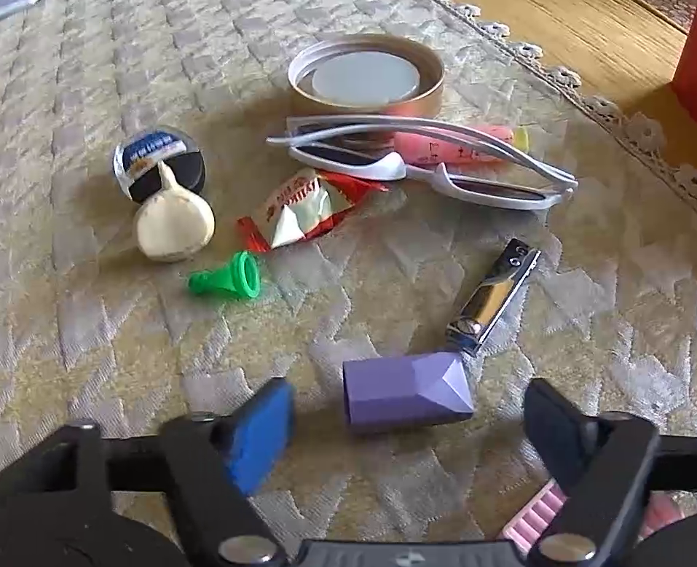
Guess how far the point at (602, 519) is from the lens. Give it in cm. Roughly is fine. 6 centimeters
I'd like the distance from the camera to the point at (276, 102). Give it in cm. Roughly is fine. 28 centimeters
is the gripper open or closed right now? open
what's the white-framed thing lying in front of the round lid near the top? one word sunglasses
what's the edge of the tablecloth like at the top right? scalloped lace trim
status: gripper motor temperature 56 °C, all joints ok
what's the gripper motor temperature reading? 56 °C
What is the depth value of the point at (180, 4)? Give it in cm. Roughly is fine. 38 centimeters
